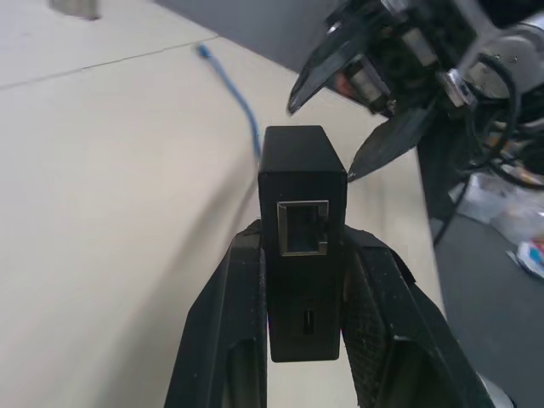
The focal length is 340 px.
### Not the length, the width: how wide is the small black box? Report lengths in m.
0.019 meters

